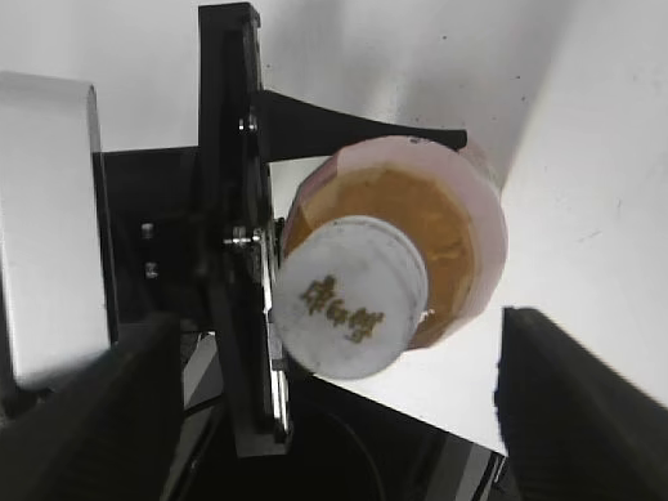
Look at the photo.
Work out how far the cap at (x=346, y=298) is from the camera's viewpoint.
11.2 centimeters

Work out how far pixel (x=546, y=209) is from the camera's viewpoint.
31.4 centimeters

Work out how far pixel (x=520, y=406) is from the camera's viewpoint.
10.7 centimeters

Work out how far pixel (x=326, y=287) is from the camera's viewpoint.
11.3 centimeters

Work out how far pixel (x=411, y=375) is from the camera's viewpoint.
35.1 centimeters

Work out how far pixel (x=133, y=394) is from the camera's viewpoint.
9.6 centimeters

